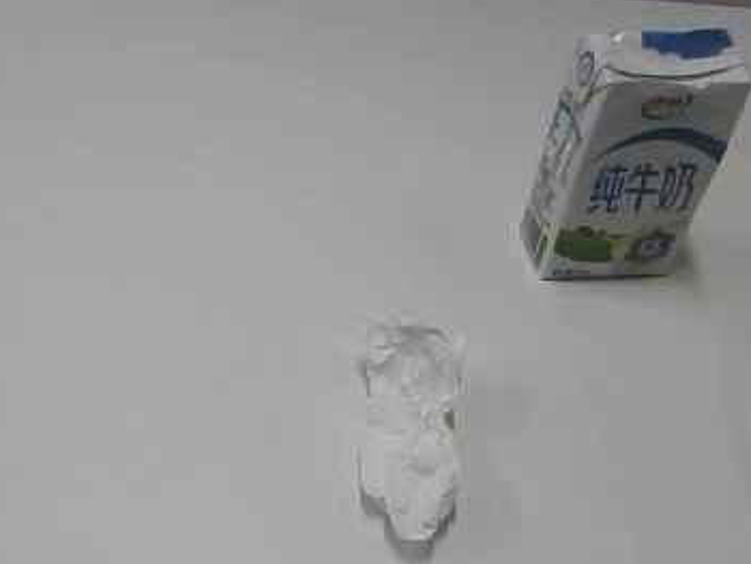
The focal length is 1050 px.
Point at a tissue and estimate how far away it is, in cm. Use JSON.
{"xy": [415, 361], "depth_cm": 42.0}
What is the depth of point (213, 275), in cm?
47.7
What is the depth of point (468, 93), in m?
0.575
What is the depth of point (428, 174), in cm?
53.0
